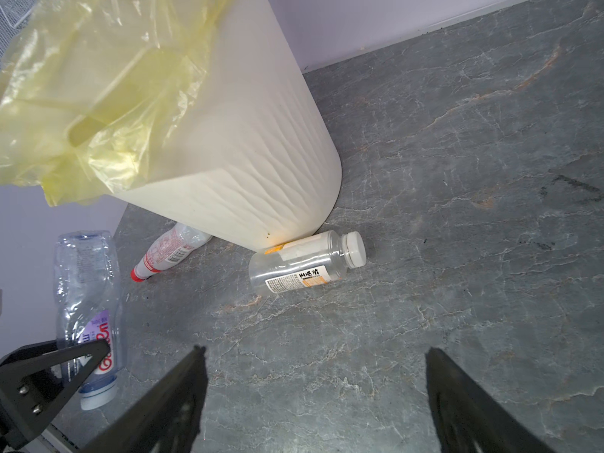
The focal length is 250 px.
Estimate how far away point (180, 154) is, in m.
0.182
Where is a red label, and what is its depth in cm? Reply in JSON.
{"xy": [173, 251], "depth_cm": 43.7}
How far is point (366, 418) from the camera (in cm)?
26.5
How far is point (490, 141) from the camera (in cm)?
31.6
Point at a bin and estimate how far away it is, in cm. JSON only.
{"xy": [247, 164], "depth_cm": 22.6}
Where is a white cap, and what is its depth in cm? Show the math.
Position in the image: (355, 250)
Endpoints: (349, 233), (359, 266)
Span in pixels = √((359 - 349)² + (266 - 233)²) = 34 px
Actual span ≈ 3.8 cm
Depth = focal length · actual span / span in pixels = 250 · 3.8 / 34 = 27.9 cm
